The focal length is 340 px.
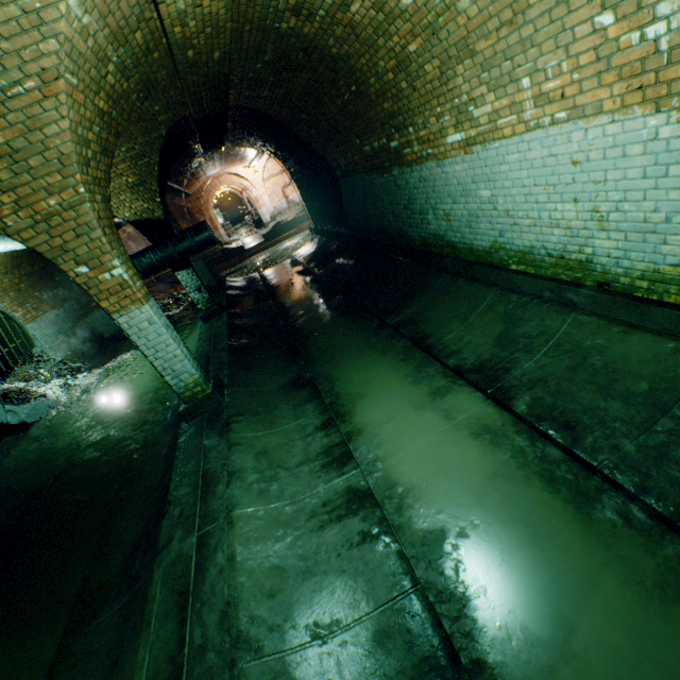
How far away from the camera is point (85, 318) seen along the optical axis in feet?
42.1

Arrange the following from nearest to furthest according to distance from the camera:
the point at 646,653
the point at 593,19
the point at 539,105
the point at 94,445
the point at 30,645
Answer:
the point at 646,653
the point at 593,19
the point at 539,105
the point at 30,645
the point at 94,445

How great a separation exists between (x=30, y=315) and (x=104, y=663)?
35.2 feet

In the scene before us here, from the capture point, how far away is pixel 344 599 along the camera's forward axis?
8.43ft

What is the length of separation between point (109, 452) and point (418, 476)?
6.02m

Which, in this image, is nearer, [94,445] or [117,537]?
[117,537]

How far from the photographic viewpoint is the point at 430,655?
215cm

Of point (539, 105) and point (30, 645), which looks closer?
point (539, 105)

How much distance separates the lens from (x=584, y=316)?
3.69 m

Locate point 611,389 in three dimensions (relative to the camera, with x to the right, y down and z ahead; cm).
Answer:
(250, 46, 313)

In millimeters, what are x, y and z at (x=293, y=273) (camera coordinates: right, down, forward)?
(-1686, -2423, 12406)

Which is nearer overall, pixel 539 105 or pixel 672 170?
pixel 672 170

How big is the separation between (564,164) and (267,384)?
16.0 feet

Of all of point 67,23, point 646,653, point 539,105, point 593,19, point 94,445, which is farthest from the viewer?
point 94,445

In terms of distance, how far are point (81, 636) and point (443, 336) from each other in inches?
206

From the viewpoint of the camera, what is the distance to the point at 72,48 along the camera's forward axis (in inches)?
114

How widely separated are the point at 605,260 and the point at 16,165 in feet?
19.2

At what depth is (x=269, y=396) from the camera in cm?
540

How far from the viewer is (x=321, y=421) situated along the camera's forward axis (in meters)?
4.52

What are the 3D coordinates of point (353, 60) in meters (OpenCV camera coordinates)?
(0.19, -4.00, 4.86)

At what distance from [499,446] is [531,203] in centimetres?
271

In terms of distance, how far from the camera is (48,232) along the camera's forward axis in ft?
12.4

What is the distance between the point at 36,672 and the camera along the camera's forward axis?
10.7ft
